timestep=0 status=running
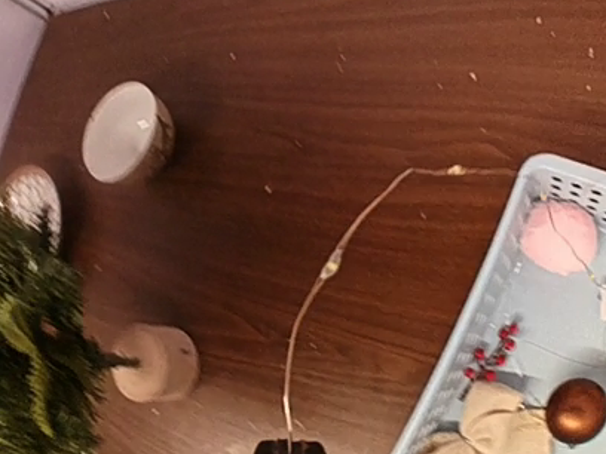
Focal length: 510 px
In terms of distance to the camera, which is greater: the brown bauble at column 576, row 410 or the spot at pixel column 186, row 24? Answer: The spot at pixel column 186, row 24.
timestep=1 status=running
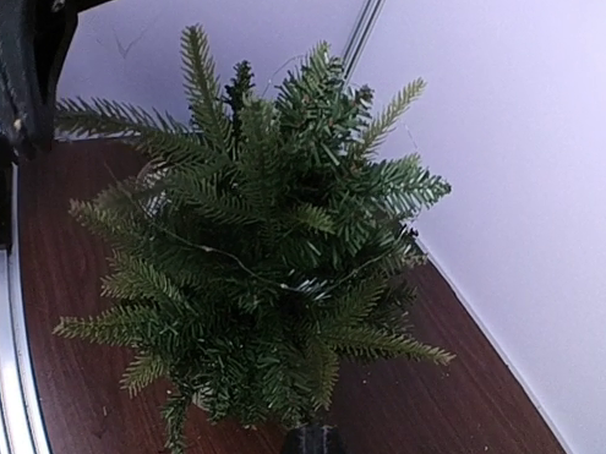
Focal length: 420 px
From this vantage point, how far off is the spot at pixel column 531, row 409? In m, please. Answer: 0.608 meters.
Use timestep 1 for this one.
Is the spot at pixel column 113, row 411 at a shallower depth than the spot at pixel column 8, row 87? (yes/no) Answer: No.
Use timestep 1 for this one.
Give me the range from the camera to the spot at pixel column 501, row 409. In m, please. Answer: 0.588 meters.
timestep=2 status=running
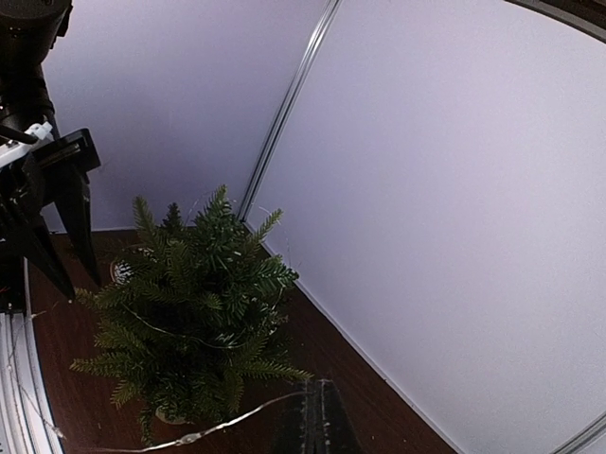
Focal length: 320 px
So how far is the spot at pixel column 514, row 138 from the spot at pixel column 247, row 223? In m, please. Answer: 0.891 meters.
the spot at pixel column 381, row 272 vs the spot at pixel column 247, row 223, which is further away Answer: The spot at pixel column 247, row 223.
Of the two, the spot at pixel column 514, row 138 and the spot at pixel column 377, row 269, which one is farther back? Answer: The spot at pixel column 377, row 269.
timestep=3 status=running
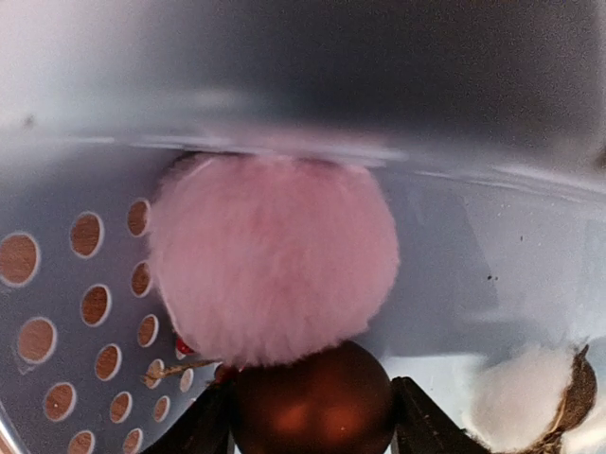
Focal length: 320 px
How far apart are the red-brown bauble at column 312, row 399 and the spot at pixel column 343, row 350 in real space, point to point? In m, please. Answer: 0.016 meters.
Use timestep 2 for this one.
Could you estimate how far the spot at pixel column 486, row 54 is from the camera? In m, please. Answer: 0.561 meters.
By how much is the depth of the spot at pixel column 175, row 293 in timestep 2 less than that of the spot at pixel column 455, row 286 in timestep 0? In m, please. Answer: 0.116 meters.
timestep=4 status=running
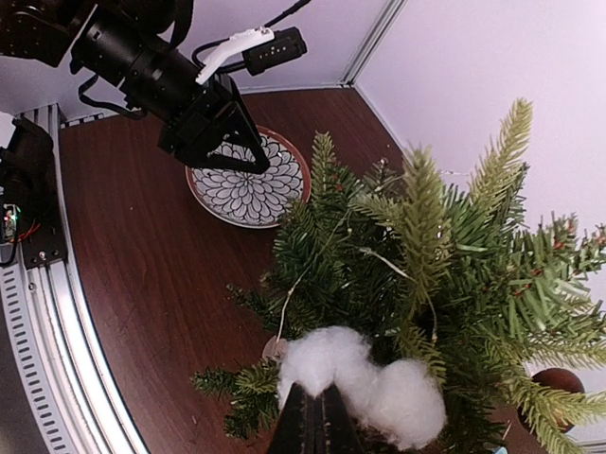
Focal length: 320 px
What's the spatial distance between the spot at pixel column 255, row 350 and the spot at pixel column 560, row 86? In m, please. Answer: 0.683 meters.
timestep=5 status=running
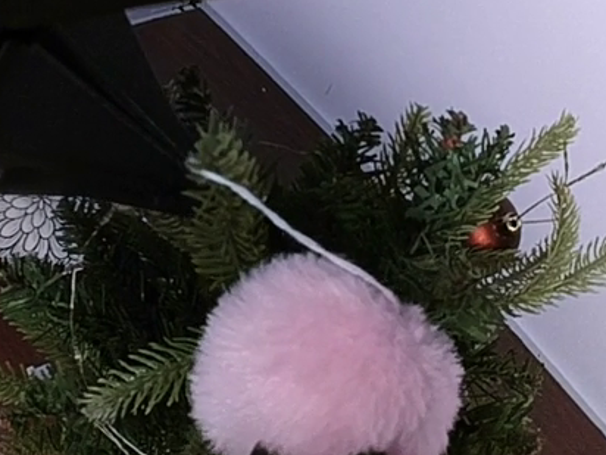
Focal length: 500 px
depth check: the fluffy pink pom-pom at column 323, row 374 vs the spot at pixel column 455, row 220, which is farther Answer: The spot at pixel column 455, row 220.
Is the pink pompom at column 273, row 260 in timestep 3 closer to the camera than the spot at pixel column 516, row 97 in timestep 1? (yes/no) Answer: Yes.
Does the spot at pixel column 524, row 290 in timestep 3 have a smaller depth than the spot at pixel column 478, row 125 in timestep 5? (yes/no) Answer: Yes.
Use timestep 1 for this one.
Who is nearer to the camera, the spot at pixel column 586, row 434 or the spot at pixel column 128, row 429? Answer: The spot at pixel column 128, row 429.
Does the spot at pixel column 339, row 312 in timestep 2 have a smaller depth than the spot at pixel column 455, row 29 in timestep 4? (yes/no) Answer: No.
